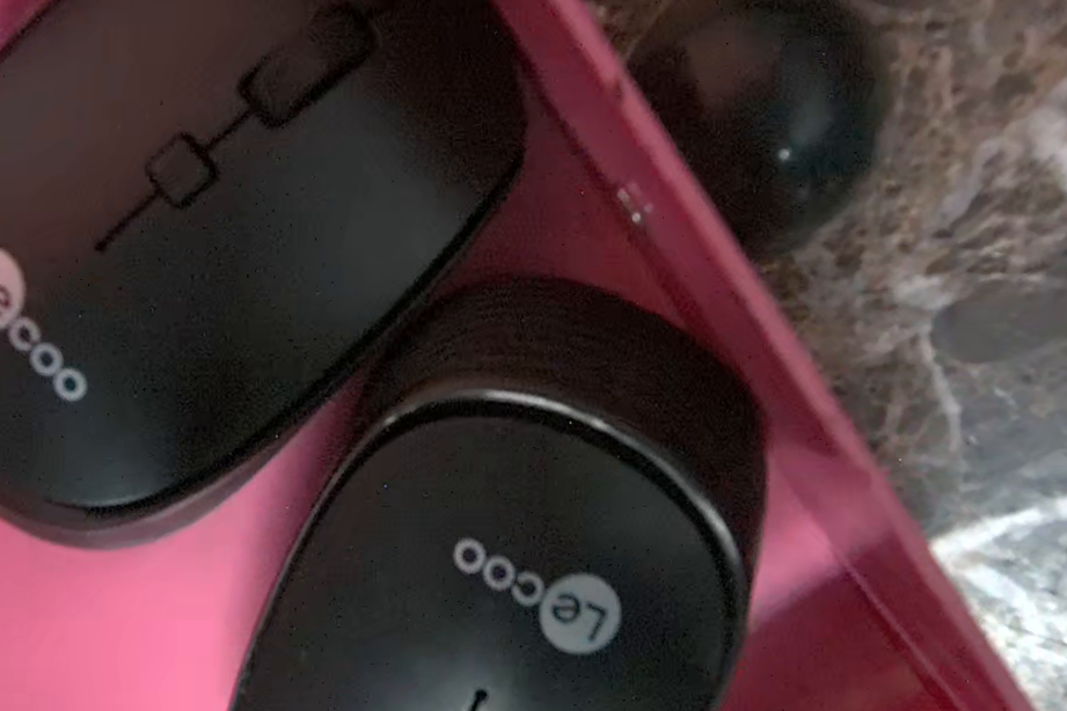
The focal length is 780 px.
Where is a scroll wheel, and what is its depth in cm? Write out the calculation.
Position in the image: (333, 44)
Opposite edges: (252, 110), (363, 18)
Span in pixels = sqrt((363 - 252)^2 + (110 - 18)^2) = 144 px
Real span: about 1.7 cm
Depth = focal length * real span / span in pixels = 780 * 1.7 / 144 = 9.2 cm
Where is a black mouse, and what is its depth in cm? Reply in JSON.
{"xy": [224, 160], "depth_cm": 9.1}
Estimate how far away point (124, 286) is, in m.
0.092
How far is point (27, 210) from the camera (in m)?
0.092
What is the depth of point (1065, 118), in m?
0.106
